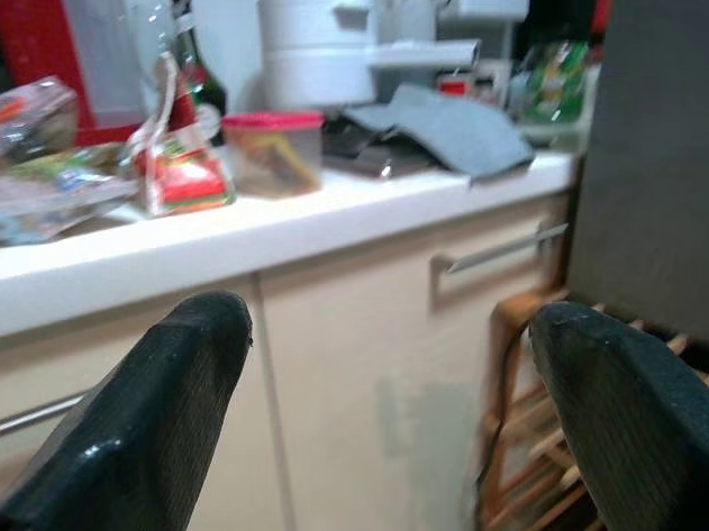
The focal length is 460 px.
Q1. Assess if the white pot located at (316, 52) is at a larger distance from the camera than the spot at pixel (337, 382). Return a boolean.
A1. True

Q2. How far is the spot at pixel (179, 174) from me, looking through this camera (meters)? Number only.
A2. 0.363

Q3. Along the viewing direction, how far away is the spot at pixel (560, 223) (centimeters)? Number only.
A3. 56.8

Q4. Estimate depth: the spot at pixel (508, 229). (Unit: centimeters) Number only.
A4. 51.9

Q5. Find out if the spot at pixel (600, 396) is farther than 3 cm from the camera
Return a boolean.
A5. True

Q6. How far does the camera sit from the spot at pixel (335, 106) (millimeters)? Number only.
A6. 698

